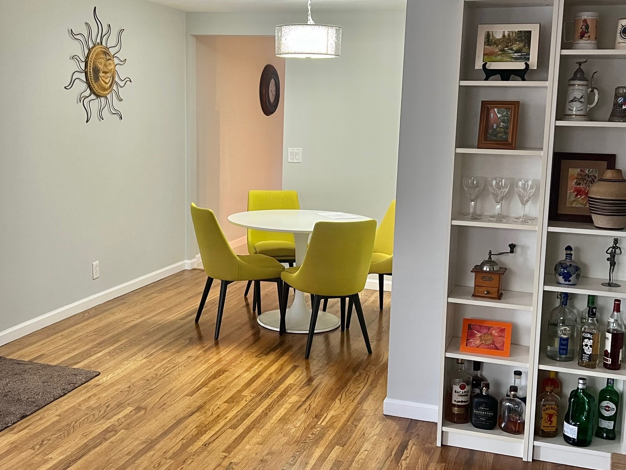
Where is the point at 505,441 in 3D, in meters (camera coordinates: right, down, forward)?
(0.85, 0.91, 3.23)

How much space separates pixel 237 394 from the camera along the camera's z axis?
12.4ft

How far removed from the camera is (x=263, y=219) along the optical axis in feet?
16.2

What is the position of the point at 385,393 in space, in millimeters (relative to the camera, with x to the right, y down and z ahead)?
(385, 848, 3876)

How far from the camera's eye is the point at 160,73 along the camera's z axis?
591 centimetres

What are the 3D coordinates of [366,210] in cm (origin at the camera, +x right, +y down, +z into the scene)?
(45, -21, 610)

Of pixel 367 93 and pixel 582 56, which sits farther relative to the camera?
pixel 367 93

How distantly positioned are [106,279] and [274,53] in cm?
356

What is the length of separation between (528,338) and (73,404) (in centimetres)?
223

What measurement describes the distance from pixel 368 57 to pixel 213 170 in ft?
6.21

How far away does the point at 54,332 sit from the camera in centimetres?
469

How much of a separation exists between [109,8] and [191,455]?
11.3 feet

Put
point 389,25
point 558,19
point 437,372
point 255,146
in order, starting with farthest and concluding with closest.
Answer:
1. point 255,146
2. point 389,25
3. point 437,372
4. point 558,19

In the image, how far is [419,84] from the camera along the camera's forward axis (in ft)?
10.8

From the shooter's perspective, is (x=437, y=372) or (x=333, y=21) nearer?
(x=437, y=372)

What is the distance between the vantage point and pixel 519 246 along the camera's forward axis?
3.29 meters

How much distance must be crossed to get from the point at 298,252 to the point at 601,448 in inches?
94.5

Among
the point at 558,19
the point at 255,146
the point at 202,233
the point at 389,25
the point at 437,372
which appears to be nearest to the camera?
the point at 558,19

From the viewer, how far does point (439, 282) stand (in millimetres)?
3416

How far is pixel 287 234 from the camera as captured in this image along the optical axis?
5.84m

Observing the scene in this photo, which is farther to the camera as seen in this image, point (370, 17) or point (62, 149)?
point (370, 17)

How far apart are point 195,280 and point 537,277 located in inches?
146

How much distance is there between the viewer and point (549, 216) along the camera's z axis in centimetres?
314
